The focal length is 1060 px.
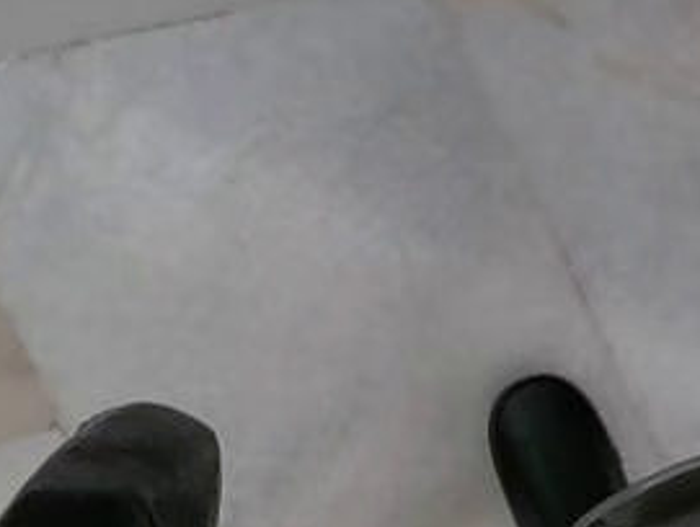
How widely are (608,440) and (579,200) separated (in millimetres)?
146

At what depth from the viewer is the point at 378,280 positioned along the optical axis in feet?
2.122

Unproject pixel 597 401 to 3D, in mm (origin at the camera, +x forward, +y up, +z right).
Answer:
(633, -84, 152)

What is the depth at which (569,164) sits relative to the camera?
641mm

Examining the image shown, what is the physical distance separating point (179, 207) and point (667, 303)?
0.992 ft

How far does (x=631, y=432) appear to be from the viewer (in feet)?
2.065

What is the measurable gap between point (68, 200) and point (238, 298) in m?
0.120

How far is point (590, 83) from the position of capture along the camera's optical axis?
64.2cm

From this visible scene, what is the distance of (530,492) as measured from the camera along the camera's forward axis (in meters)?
0.606

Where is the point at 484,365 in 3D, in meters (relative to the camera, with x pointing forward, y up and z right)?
(0.639, -0.063, 0.082)

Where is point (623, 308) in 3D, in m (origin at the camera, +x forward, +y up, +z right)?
(0.634, -0.028, 0.167)

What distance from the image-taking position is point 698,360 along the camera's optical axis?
0.629m

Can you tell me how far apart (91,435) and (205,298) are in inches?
22.38

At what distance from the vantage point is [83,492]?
0.076 metres

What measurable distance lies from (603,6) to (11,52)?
1.174 ft

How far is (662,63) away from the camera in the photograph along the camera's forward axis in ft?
2.096

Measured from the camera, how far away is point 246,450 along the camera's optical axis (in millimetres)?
648

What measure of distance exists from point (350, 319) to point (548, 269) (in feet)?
0.408
